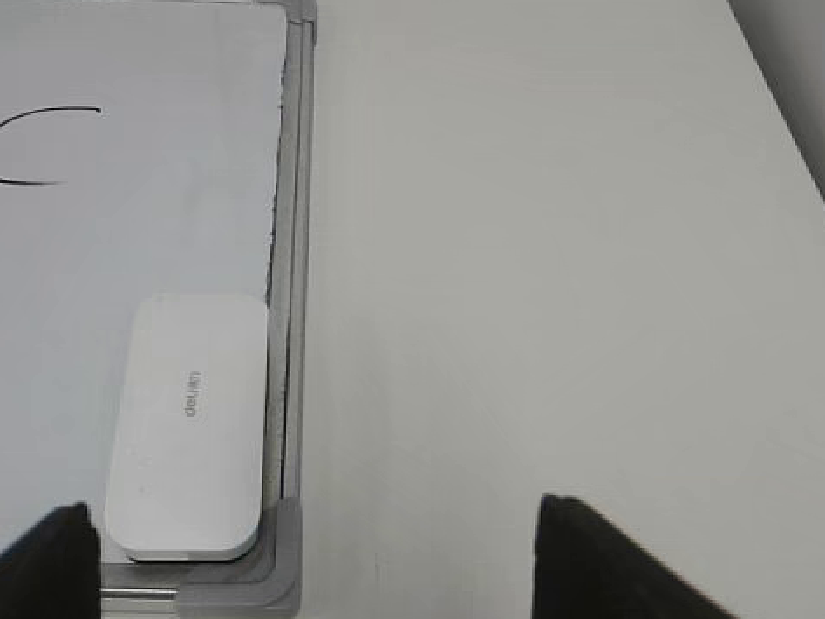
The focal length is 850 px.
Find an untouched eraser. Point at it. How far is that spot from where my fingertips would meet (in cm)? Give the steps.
Where the fingertips would meet: pixel (315, 560), depth ≈ 12.1 cm
Untouched eraser: pixel (189, 435), depth ≈ 34.9 cm
Forward = object depth - fingertip depth = 34.9 - 12.1 = 22.8 cm
Right of the fingertips ≈ -5.4 cm
Down from the fingertips ≈ -0.3 cm
Distance = √(forward² + right² + down²) = √(22.8² + (-5.4)² + (-0.3)²) = 23.4 cm
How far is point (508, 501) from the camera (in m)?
0.36
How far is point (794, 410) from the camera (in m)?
0.40
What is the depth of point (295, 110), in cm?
51.9
